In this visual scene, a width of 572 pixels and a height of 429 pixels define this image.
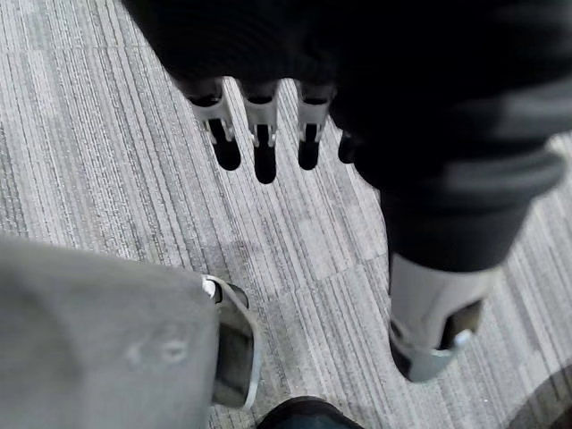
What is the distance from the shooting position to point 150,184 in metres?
0.38

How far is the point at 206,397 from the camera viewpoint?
129 millimetres

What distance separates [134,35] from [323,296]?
50.7cm

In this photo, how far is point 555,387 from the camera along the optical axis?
587 millimetres

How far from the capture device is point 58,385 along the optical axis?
0.268ft

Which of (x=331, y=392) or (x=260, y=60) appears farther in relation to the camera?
(x=331, y=392)

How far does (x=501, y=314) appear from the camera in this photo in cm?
57.1

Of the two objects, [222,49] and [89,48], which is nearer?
[222,49]

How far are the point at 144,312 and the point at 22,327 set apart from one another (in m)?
0.04

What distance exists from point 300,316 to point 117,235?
28.1cm

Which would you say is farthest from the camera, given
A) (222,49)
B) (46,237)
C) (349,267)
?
(349,267)

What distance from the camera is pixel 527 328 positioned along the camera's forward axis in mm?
592

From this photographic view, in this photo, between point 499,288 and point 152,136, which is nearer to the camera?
point 152,136

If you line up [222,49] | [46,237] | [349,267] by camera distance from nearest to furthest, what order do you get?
[222,49], [46,237], [349,267]

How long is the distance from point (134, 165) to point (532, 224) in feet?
2.88

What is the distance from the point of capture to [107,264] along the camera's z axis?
0.387 feet

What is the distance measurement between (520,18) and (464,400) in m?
0.64

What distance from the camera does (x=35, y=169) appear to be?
0.34 m

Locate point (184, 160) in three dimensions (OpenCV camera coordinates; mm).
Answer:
(-162, -92, 401)

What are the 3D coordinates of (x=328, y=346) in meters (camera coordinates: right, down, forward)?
(0.055, 0.195, 0.422)

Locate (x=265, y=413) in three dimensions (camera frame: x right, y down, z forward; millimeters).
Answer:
(-38, 268, 377)

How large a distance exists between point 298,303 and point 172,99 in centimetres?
36.9

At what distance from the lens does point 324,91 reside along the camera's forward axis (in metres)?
0.11
